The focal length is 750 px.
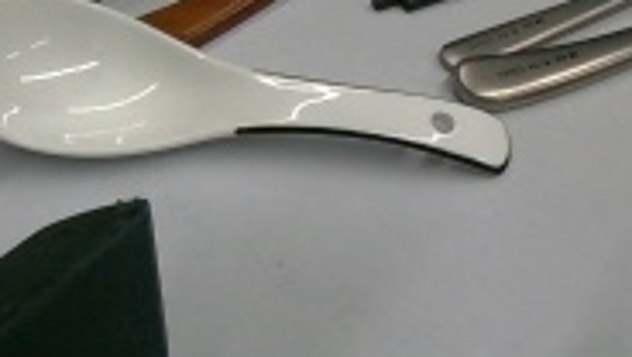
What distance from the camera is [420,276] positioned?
0.17m

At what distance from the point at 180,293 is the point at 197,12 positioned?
0.298ft

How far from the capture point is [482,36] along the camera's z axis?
22.2 centimetres

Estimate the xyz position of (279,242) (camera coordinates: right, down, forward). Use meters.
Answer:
(-0.008, 0.015, 0.178)

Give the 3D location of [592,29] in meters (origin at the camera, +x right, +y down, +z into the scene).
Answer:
(0.090, -0.049, 0.231)

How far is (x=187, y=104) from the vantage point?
0.639ft

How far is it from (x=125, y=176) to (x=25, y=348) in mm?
126

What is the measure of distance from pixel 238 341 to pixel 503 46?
0.390ft

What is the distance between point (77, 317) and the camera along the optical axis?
2.89 inches

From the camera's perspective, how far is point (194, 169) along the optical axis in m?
0.19

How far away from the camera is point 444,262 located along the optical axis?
17.4cm

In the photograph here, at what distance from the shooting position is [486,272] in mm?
172

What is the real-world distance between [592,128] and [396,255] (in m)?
0.07

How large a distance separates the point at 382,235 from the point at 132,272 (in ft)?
0.34

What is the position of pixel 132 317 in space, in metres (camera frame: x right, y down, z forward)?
(-0.018, 0.014, 0.082)

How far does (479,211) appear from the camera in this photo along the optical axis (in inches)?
7.24

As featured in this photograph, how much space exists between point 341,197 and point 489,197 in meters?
0.04

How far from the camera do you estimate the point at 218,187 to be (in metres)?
0.19
